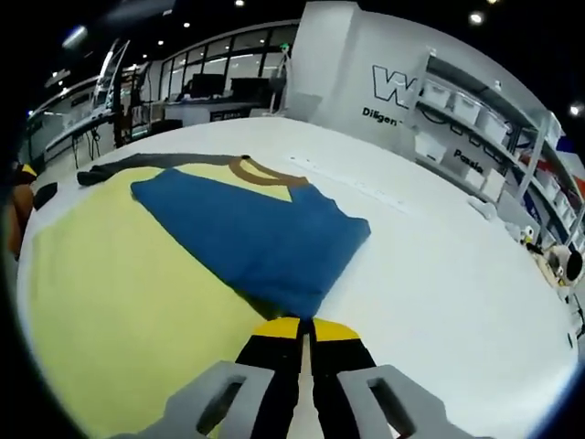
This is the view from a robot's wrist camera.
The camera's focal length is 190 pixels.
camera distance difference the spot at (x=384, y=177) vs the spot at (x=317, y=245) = 24.1 cm
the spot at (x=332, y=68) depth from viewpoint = 167.7 cm
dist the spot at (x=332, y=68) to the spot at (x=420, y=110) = 116.8 cm
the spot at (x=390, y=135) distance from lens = 203.6 cm
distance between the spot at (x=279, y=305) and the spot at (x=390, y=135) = 252.3 cm
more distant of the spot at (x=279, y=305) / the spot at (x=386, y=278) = the spot at (x=386, y=278)
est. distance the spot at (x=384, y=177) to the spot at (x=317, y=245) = 32.9 cm
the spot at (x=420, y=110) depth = 169.2 cm
